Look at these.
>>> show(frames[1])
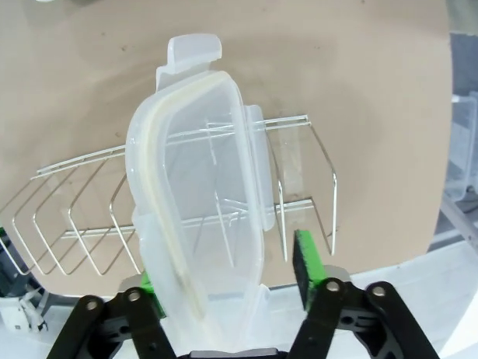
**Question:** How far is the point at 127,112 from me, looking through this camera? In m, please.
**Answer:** 0.243 m

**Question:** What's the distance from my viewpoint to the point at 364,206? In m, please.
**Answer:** 0.282 m

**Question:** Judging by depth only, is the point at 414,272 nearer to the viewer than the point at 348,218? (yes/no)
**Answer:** no

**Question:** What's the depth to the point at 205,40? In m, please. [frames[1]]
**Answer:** 0.140 m

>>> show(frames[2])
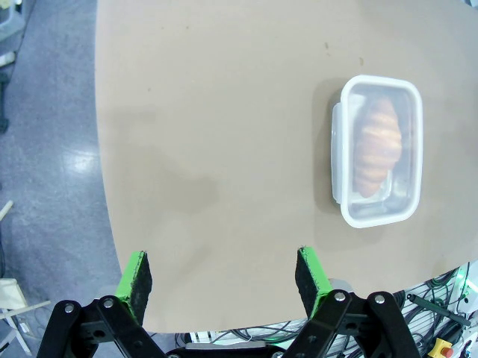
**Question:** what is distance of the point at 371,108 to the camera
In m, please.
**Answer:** 0.347 m

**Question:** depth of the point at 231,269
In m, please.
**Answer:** 0.382 m

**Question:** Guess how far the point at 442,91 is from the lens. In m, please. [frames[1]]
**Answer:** 0.221 m

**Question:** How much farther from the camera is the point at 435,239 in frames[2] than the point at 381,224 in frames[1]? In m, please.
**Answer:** 0.125 m

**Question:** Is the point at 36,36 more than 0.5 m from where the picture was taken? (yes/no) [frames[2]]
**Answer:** yes

